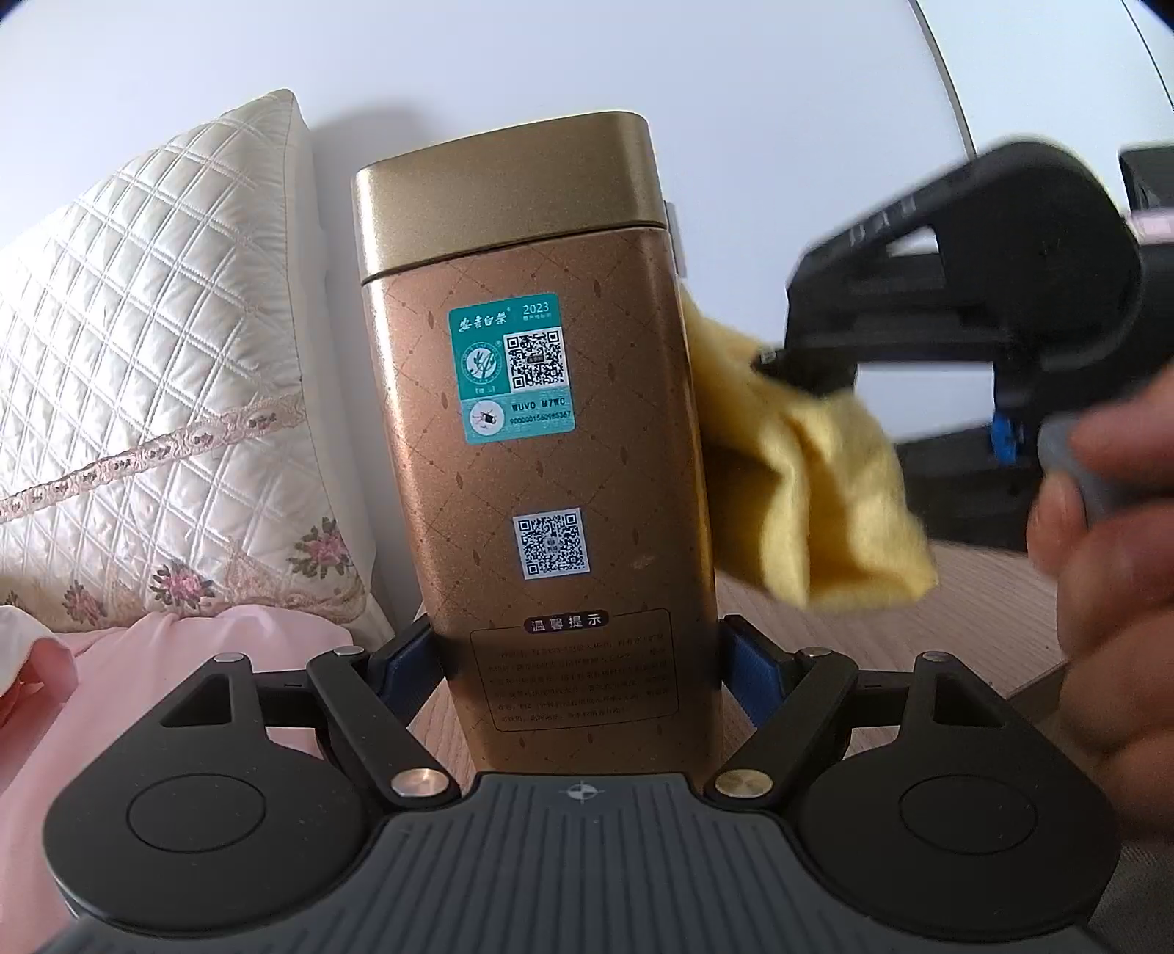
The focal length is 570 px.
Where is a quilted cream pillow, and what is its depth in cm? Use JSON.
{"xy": [147, 382], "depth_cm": 39.5}
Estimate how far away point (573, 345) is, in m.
0.102
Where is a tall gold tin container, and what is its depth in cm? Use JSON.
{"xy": [557, 470], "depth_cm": 10.7}
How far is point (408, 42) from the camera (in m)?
0.472
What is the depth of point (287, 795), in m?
0.054
